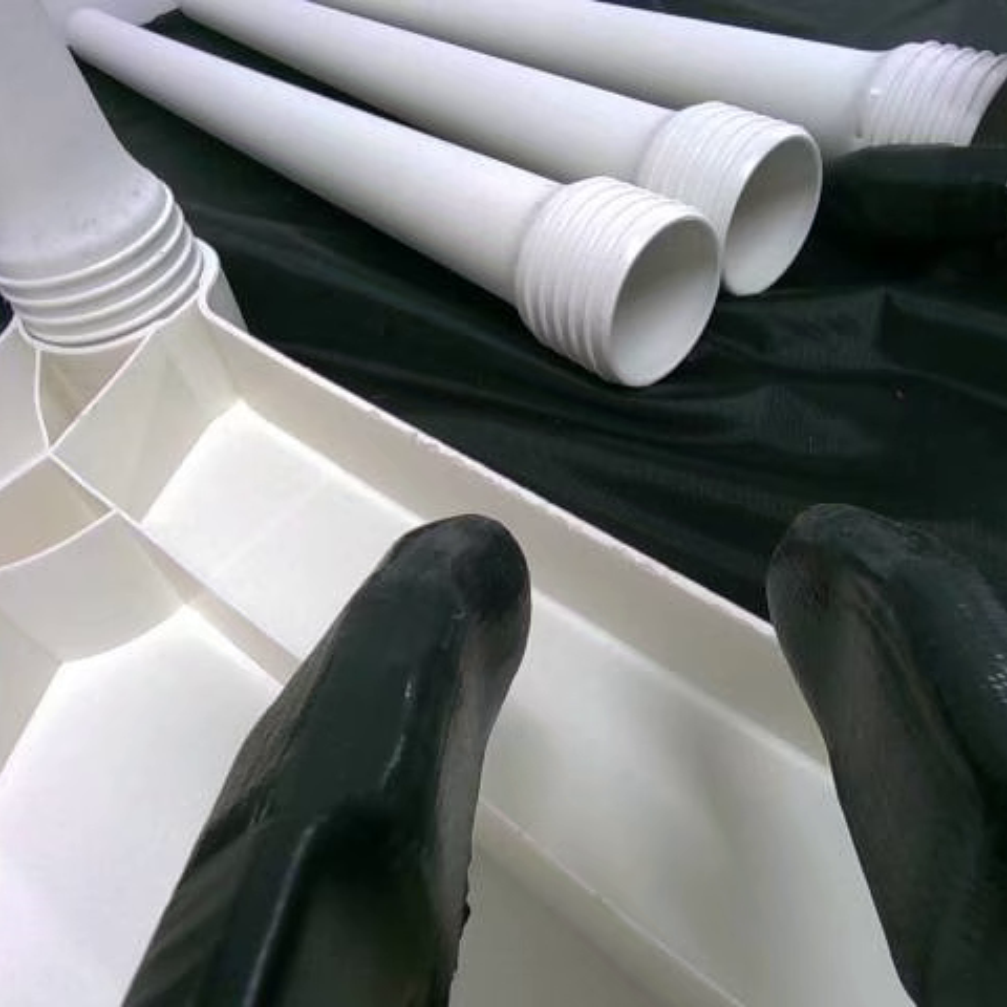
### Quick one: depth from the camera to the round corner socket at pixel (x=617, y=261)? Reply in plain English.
In camera coordinates, the round corner socket at pixel (x=617, y=261) has a depth of 19.9 cm.

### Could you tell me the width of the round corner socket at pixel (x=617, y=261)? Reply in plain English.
Measured across, the round corner socket at pixel (x=617, y=261) comes to 5.4 cm.

